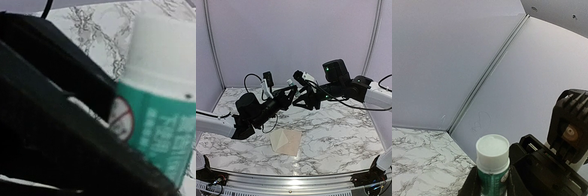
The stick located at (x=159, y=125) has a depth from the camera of 4.7 cm.
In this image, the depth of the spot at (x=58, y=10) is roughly 65.7 cm.
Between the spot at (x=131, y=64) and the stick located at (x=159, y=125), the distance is 1.3 cm.
